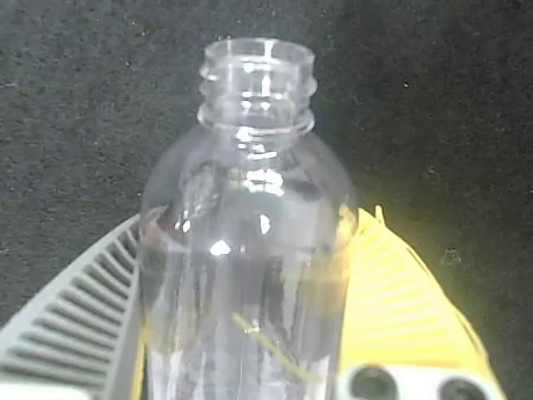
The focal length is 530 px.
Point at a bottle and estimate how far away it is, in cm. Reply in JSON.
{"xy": [248, 222], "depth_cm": 9.4}
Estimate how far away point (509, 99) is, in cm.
15.4
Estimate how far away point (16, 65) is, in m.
0.156
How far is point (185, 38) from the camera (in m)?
0.151
